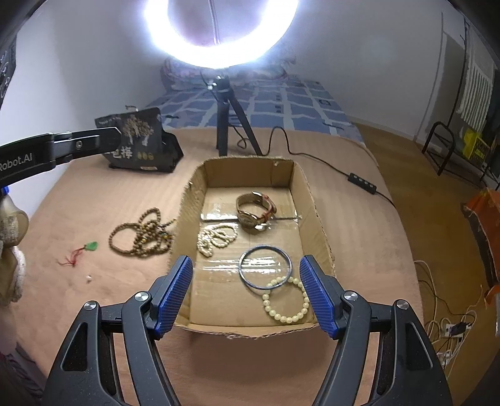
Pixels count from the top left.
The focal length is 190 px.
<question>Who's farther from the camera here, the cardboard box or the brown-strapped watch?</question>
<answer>the brown-strapped watch</answer>
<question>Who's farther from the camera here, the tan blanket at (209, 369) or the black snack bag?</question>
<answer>the black snack bag</answer>
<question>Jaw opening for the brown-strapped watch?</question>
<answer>0.059 m</answer>
